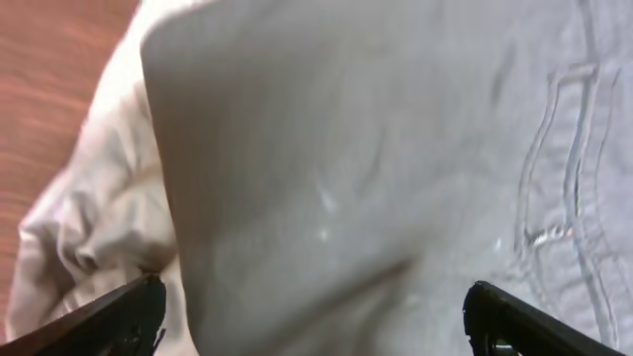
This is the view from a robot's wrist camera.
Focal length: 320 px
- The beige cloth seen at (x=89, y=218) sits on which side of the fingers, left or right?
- left
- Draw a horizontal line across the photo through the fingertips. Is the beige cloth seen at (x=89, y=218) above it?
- yes
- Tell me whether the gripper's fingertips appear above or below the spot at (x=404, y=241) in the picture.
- below
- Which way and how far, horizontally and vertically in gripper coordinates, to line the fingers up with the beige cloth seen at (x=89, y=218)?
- left 12.3 centimeters, then down 2.3 centimeters
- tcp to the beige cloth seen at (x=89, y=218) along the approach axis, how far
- 7.5 centimeters
